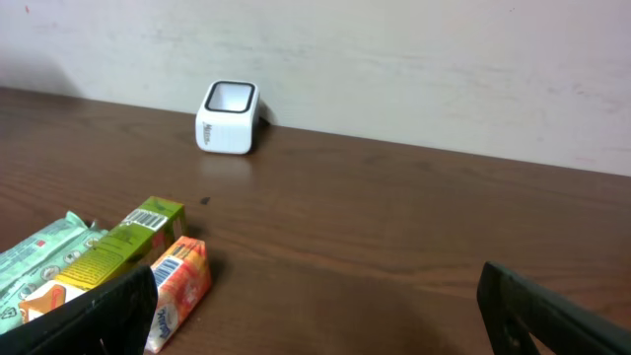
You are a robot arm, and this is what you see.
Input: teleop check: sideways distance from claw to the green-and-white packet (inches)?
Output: Left 8.9 inches.
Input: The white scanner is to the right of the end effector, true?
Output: No.
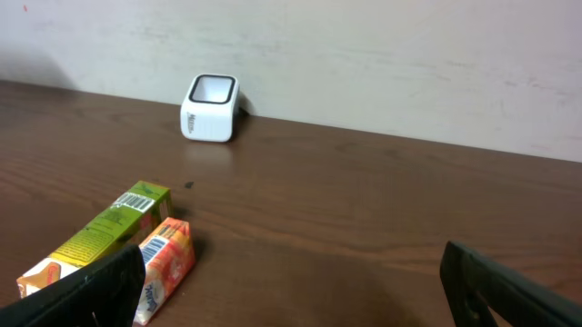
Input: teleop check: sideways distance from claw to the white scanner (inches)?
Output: Left 5.2 inches.
